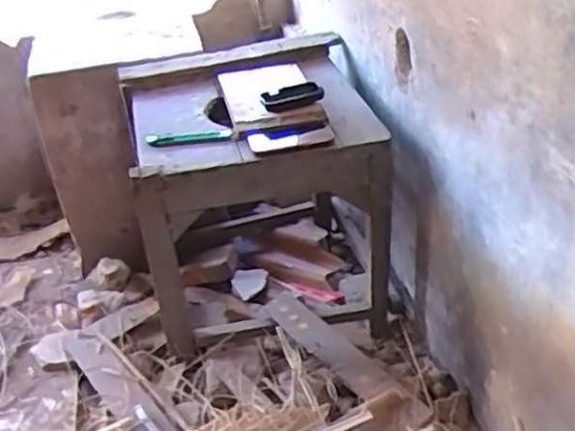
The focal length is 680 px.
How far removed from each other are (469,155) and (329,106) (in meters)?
0.330

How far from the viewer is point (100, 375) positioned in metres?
1.270

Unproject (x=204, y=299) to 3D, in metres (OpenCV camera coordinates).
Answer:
(-0.184, 0.187, 1.513)

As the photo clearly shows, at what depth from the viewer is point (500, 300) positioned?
0.976m

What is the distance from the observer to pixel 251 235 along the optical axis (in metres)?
1.614

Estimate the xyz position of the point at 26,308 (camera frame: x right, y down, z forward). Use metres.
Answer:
(-0.580, 0.206, 1.513)

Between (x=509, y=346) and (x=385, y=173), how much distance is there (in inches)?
12.47

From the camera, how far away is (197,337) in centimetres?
130.3

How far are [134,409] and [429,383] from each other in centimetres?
50.9

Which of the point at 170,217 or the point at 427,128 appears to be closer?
the point at 427,128

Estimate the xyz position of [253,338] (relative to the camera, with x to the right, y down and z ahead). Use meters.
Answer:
(-0.066, 0.238, 1.315)

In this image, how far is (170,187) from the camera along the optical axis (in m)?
1.119

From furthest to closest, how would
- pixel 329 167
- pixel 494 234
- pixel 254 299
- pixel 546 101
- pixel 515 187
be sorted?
1. pixel 254 299
2. pixel 329 167
3. pixel 494 234
4. pixel 515 187
5. pixel 546 101

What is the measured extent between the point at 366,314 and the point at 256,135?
41.2cm

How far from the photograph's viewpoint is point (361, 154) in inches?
41.55

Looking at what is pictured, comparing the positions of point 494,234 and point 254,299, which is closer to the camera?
point 494,234

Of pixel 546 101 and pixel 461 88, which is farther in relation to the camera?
pixel 461 88

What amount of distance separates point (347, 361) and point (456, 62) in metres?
0.585

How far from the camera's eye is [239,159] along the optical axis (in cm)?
112.0

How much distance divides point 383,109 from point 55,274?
3.051ft

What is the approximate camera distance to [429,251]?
1190 mm

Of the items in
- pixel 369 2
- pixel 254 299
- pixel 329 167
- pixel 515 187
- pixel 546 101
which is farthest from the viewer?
pixel 254 299

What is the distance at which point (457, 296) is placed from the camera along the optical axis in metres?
1.141
